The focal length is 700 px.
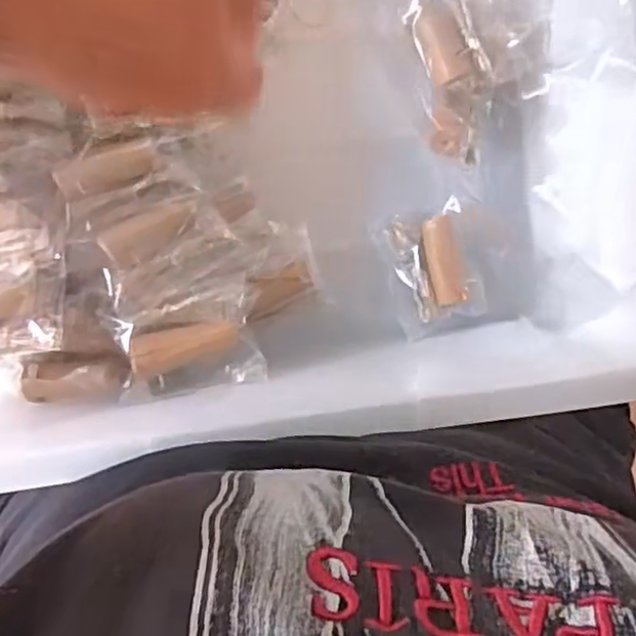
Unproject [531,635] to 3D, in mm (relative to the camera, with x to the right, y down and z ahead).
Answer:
(56, 84, 189)

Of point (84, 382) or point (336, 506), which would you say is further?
point (84, 382)

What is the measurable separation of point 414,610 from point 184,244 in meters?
0.217

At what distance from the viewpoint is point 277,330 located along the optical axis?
402 millimetres

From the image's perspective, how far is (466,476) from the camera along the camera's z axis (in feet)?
0.883

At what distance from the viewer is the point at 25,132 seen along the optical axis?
322 mm

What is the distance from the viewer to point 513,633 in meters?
0.188

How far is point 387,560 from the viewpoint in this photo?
20.2cm

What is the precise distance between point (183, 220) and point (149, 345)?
0.064 m

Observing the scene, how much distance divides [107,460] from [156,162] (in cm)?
14.2

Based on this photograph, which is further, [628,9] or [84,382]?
[84,382]

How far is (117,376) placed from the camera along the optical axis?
35.3cm

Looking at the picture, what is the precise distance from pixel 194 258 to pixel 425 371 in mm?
133

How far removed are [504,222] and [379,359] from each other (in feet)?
0.368

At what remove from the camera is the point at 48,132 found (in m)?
0.326

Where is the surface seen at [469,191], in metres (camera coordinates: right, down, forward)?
(0.088, -0.074, 0.405)

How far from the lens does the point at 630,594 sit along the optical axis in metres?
0.199

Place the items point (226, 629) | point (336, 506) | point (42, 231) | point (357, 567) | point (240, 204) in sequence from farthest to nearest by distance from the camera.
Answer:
point (240, 204), point (42, 231), point (336, 506), point (357, 567), point (226, 629)

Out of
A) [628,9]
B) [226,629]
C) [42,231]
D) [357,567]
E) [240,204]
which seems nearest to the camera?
[226,629]

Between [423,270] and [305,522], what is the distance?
0.219m

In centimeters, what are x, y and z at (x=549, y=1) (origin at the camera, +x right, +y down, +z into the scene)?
(11.7, -16.1, 34.8)

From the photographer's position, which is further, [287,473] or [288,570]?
[287,473]

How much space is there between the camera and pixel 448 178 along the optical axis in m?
0.404
